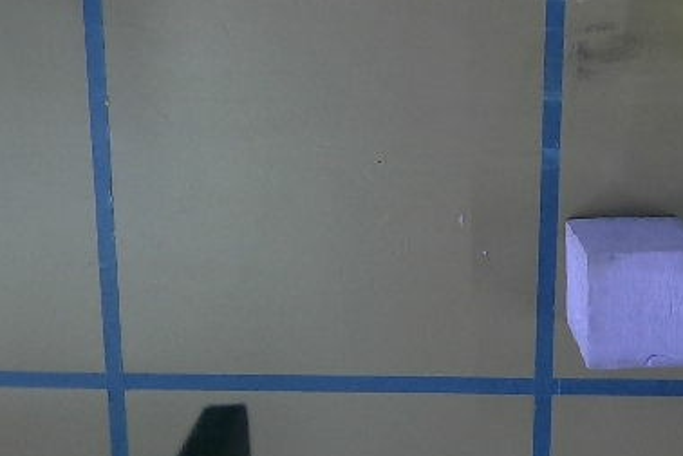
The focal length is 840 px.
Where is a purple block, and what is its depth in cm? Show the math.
Pixel: (638, 270)
Edges: (637, 218), (637, 366)
Span in the image = 366 - 218 = 148 px
True span: about 7.6 cm
Distance = focal length * true span / span in the image = 840 * 7.6 / 148 = 43.1 cm
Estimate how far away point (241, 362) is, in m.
0.475
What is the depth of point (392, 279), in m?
0.464
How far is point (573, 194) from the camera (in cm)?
45.3
